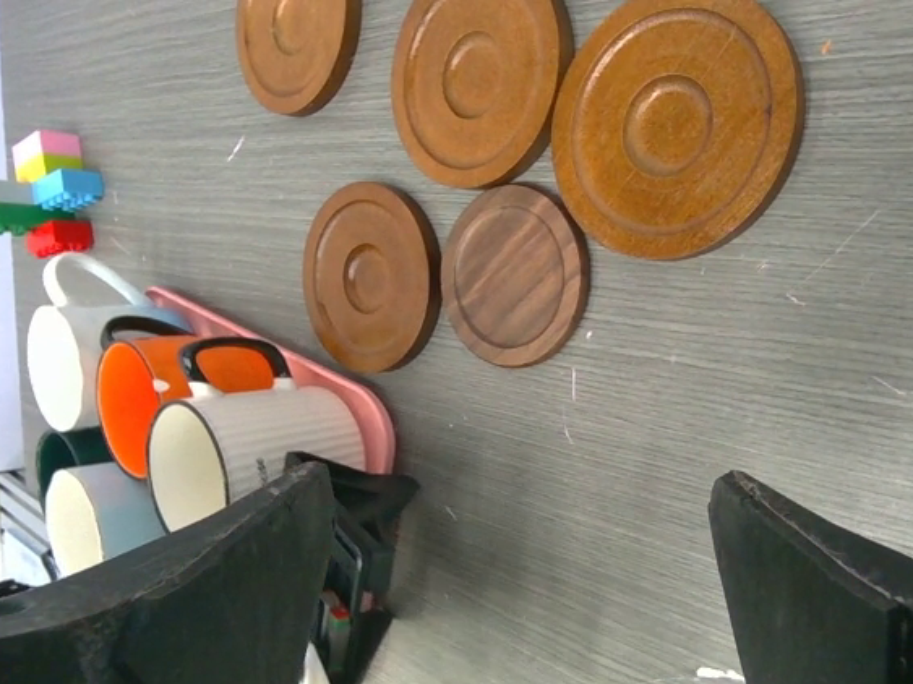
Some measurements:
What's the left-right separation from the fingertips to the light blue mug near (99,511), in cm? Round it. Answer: left: 26 cm
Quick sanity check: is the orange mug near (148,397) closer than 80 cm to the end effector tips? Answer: yep
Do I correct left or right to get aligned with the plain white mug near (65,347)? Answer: left
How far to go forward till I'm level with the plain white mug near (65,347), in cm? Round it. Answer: ~24 cm
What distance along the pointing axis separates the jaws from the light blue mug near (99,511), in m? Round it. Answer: ~0.13 m
